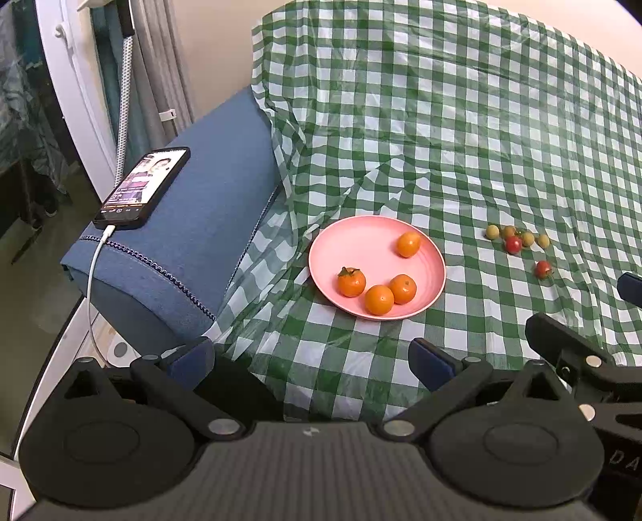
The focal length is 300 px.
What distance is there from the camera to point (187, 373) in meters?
0.107

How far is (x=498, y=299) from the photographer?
38.5cm

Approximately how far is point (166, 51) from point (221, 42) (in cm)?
18.8

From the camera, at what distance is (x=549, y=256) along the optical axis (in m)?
0.431

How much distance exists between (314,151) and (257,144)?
0.621 ft

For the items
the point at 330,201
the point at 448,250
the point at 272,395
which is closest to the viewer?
the point at 272,395

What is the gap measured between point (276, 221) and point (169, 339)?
26.3 cm

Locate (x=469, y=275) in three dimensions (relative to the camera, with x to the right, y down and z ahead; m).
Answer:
(0.242, 0.013, 0.419)

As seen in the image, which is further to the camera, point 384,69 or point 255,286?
point 384,69

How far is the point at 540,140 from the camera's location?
21.01 inches

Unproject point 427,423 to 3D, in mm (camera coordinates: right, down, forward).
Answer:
(27, 37, 60)

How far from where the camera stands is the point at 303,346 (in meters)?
0.352

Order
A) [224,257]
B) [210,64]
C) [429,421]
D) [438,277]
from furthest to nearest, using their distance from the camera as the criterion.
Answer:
1. [210,64]
2. [438,277]
3. [224,257]
4. [429,421]

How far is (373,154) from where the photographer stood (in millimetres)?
626

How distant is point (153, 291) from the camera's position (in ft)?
0.830

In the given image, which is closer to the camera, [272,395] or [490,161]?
[272,395]

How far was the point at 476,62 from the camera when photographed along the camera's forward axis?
0.515 m

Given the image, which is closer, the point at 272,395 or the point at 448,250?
the point at 272,395

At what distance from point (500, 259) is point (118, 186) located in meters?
0.588

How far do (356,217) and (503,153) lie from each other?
441 mm

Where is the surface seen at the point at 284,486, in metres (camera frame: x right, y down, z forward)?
(-0.005, 0.039, 0.042)

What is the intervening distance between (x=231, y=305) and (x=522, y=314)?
41.0 cm

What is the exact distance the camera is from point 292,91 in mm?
579
